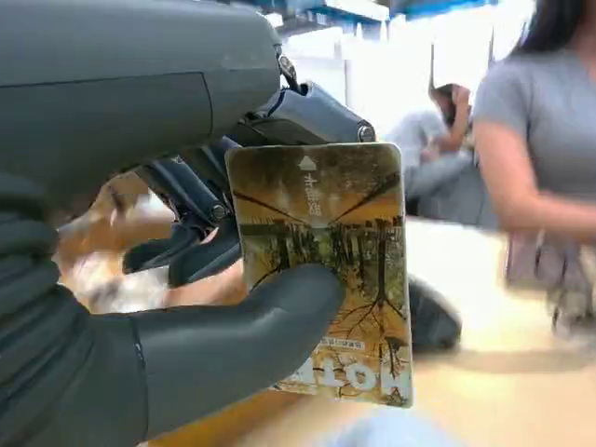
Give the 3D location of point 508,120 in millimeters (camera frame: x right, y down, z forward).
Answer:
(303, -149, 544)

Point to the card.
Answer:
[366, 270]

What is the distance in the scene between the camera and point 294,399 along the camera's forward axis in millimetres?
213

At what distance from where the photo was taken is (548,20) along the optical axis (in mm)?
574

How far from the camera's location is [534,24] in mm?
593

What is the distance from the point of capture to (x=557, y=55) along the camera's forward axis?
0.552 metres

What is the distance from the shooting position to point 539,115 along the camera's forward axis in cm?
53.4

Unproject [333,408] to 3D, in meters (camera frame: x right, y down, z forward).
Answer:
(0.019, 0.096, 0.206)

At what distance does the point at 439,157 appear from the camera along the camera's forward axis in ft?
7.010

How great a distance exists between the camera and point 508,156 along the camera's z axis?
20.70 inches

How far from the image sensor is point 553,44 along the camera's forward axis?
572mm
